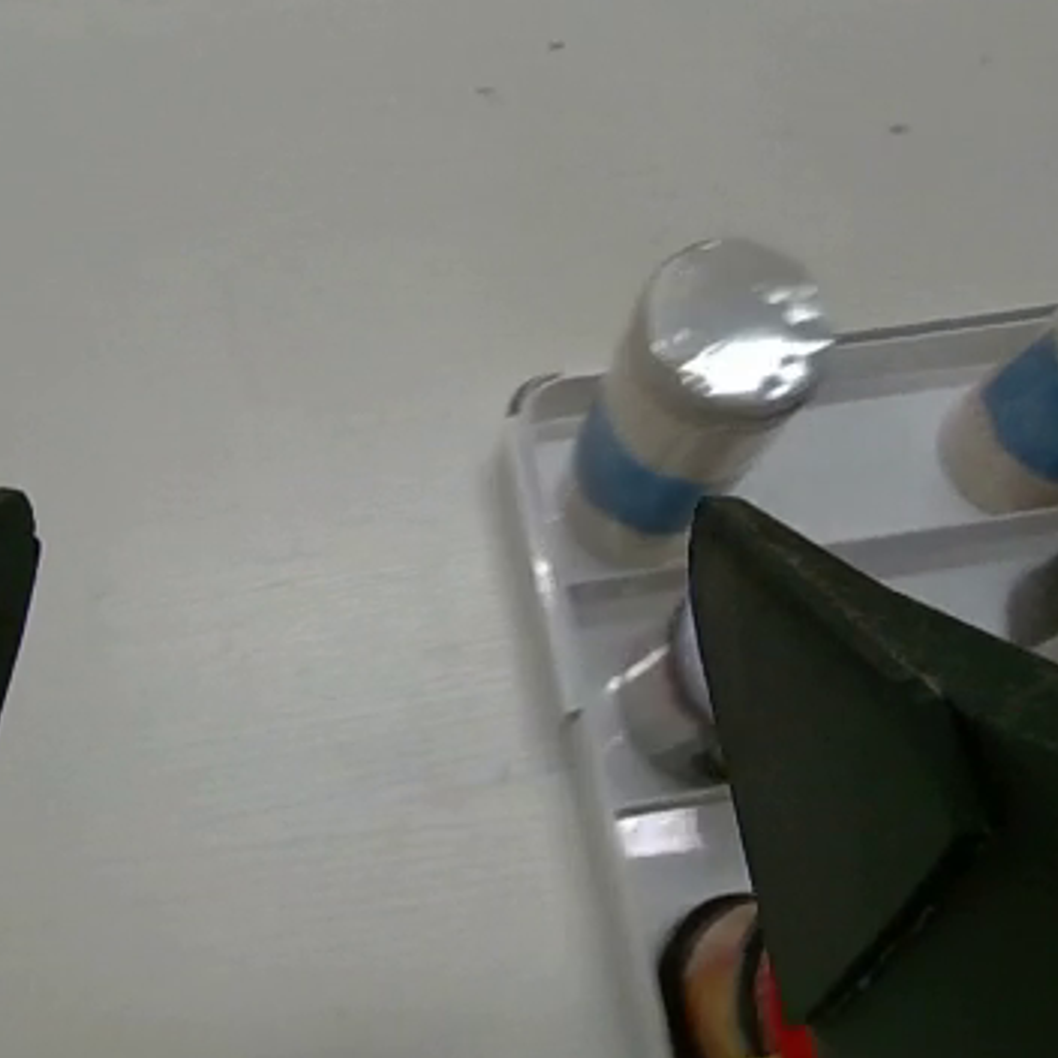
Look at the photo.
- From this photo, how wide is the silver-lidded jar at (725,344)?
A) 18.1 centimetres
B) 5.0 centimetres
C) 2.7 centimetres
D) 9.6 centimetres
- B)
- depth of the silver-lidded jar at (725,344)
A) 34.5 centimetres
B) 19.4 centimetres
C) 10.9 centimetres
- A)
